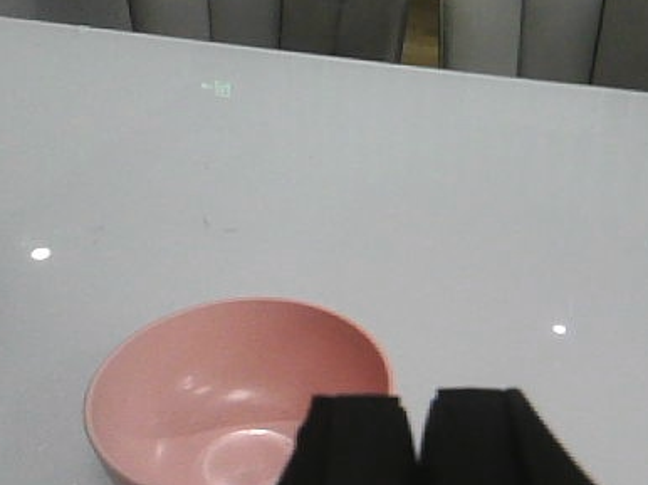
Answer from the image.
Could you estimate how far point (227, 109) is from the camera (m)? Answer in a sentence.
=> The depth is 0.802 meters.
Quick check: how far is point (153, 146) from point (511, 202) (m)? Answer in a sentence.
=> My estimate is 0.311 meters.
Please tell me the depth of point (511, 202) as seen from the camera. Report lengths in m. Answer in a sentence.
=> It's roughly 0.649 meters from the lens.
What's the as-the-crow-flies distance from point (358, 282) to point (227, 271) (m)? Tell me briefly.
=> Roughly 0.089 meters.
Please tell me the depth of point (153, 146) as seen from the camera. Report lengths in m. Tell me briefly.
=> 0.731 meters.
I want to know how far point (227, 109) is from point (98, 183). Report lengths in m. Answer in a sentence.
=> I'd say 0.175 meters.
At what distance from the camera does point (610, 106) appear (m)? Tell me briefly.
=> About 0.822 meters.
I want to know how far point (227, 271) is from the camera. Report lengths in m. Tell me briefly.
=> Close to 0.565 meters.
